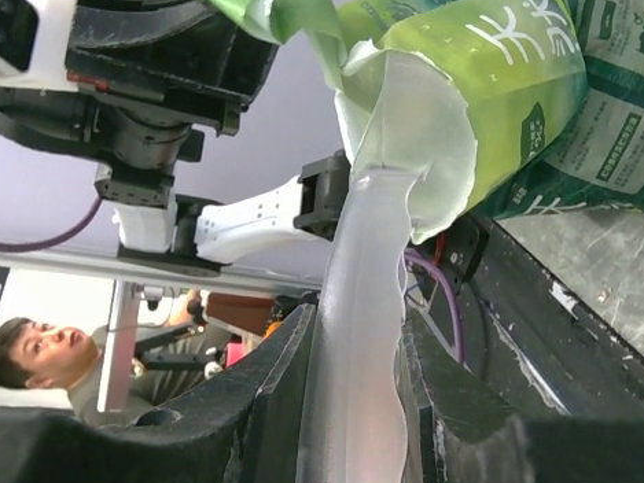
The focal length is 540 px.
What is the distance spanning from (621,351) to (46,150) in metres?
0.392

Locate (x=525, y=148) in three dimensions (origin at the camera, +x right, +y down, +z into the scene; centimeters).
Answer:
(8.5, -3.9, 21.9)

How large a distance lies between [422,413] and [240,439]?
0.025 metres

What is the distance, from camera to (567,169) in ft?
0.920

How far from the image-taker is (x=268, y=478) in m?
0.081

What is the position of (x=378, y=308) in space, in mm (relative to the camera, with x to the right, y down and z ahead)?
(15, 17, 138)

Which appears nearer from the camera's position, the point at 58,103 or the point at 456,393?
the point at 456,393

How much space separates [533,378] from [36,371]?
134.1 cm

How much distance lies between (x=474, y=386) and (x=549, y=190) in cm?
23.8

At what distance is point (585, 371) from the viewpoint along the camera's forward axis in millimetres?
334

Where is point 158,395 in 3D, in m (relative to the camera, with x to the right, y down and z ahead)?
(-0.427, 0.408, 1.468)

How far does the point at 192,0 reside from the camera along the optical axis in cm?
28.9

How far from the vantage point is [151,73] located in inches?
11.97

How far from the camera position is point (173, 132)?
14.75 inches

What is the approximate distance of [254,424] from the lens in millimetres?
74

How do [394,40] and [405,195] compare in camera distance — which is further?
[394,40]

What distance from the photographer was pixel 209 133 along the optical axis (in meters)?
0.793

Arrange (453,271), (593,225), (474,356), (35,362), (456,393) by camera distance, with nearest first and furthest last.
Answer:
(456,393), (593,225), (474,356), (453,271), (35,362)

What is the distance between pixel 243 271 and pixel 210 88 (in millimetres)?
576

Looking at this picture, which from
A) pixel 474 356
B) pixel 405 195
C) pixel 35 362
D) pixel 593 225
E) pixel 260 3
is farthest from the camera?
pixel 35 362

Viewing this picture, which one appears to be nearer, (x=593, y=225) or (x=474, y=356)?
(x=593, y=225)

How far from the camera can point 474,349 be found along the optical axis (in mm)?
462

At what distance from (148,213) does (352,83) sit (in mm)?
404
